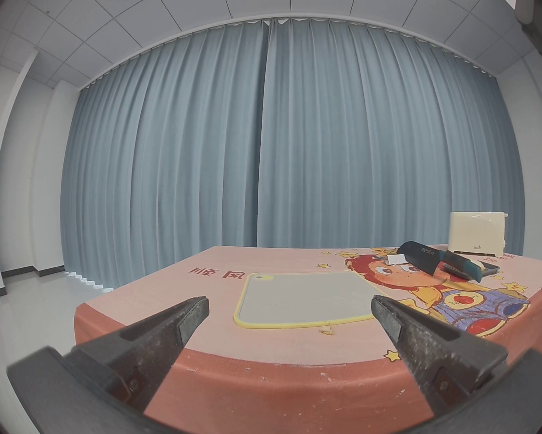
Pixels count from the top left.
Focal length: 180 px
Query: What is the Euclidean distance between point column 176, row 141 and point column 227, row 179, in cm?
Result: The distance from point column 176, row 141 to point column 227, row 179 is 61.5 cm.
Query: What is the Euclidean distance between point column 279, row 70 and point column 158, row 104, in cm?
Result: The distance from point column 279, row 70 to point column 158, row 104 is 117.4 cm.
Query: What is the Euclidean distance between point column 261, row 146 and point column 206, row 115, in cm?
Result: The distance from point column 261, row 146 to point column 206, row 115 is 56.2 cm.
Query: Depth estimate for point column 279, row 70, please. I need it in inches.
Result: The distance between the lens and point column 279, row 70 is 46.4 in.
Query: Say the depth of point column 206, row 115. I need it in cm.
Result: Point column 206, row 115 appears at a camera distance of 124.7 cm.
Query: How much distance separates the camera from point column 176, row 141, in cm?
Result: Point column 176, row 141 has a depth from the camera of 131.7 cm.
